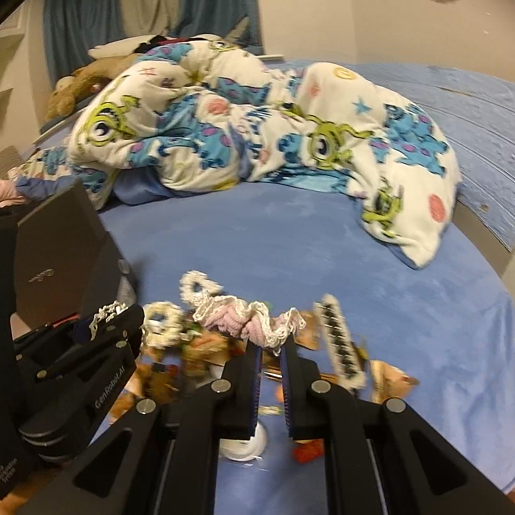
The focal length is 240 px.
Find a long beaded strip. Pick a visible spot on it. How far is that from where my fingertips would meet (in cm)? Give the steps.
Where the fingertips would meet: pixel (271, 339), depth ~ 12.9 cm
Long beaded strip: pixel (339, 344), depth ~ 26.7 cm
Forward = object depth - fingertip depth = 26.7 - 12.9 = 13.8 cm
Right of the fingertips ~ 8.1 cm
Down from the fingertips ~ 4.7 cm
Total distance = sqrt(forward**2 + right**2 + down**2) = sqrt(13.8**2 + 8.1**2 + 4.7**2) = 16.7 cm
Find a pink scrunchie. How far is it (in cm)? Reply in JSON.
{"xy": [249, 320], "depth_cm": 12.5}
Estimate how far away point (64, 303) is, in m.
0.342
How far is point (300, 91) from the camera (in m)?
0.586
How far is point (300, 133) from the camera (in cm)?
62.5
